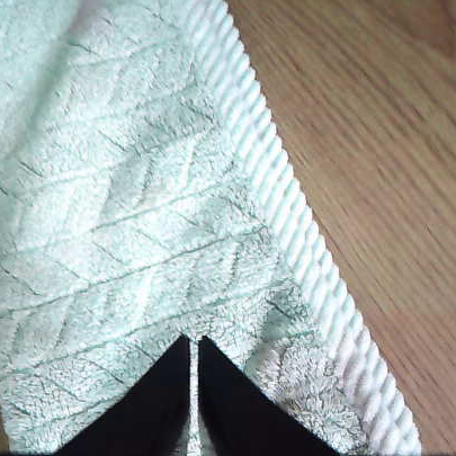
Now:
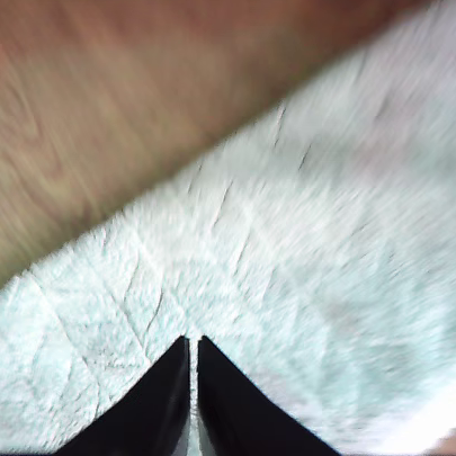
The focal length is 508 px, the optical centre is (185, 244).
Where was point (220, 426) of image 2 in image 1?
on the gripper
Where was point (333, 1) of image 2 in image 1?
out of view
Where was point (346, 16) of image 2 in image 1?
out of view
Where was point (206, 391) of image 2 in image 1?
on the gripper
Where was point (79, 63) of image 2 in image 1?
out of view
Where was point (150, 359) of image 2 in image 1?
[28, 231]
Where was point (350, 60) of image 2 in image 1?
out of view
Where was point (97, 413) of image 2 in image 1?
out of view
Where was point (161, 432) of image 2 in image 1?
on the gripper
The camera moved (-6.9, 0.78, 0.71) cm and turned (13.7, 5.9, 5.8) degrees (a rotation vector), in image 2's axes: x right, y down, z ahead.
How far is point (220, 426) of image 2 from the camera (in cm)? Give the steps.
Match in image 1: it moves with the camera, so can't triangulate
Depth ~ 9.1 cm
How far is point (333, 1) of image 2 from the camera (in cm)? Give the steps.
Match in image 1: out of view, so can't triangulate
Depth ~ 23.8 cm
